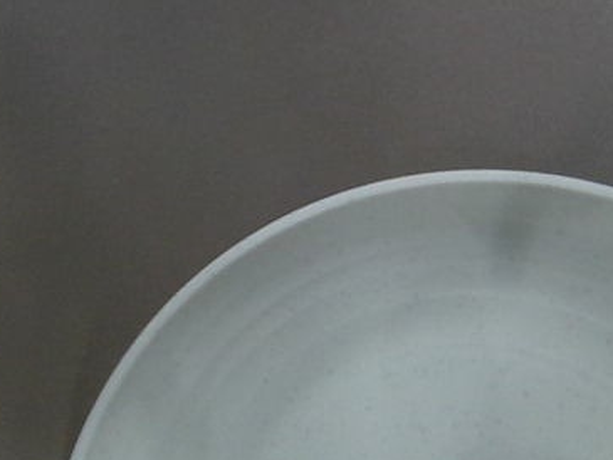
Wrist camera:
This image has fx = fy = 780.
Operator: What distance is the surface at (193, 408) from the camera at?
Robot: It's about 19.2 centimetres away.
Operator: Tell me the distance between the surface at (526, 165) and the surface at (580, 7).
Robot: Around 4.5 centimetres, point to point.
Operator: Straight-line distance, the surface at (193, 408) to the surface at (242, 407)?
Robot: Straight line: 1.2 centimetres.
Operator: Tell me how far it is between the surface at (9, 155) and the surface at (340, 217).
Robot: They're about 10.9 centimetres apart.
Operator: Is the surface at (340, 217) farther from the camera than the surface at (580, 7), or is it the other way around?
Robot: the surface at (580, 7)
